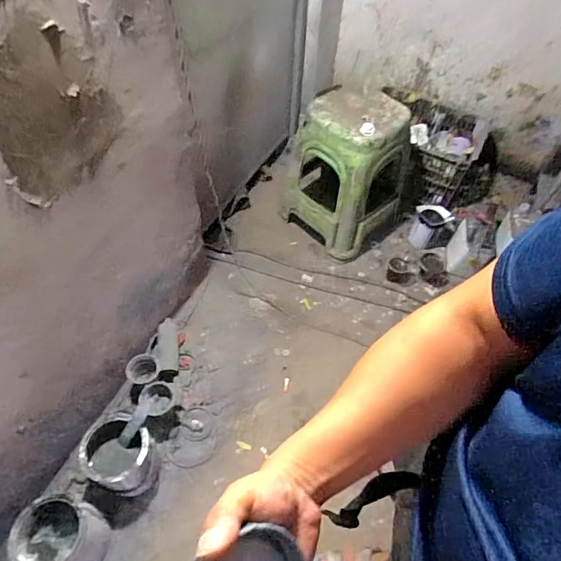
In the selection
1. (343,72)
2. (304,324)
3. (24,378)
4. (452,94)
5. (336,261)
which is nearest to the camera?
(24,378)

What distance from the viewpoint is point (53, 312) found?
101.9 centimetres

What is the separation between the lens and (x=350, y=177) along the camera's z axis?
149.8 cm

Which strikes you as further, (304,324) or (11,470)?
(304,324)

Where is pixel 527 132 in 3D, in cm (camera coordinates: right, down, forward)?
(111.7, -67.0, 198.8)

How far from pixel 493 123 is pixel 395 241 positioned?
731 millimetres

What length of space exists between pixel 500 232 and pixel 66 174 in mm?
1513

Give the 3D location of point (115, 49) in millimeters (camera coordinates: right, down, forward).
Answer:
(-302, -425, 809)

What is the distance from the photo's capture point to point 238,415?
139.0cm

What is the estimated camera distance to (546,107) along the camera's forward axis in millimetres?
1933

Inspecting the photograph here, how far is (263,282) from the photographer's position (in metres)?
1.691

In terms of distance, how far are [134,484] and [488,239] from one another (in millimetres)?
1449

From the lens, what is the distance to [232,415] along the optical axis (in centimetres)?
138.6

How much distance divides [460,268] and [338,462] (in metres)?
1.534

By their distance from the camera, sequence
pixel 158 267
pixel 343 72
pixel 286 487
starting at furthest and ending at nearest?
pixel 343 72 → pixel 158 267 → pixel 286 487

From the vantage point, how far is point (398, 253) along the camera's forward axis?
1837 millimetres

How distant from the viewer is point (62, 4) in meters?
0.668

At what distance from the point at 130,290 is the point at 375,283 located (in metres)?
0.933

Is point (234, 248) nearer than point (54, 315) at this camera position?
No

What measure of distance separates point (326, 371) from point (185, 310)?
53.3 cm

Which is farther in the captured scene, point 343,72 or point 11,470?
point 343,72

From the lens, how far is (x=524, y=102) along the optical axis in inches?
76.58

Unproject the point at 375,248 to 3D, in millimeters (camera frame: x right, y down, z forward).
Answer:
(395, -136, 1837)
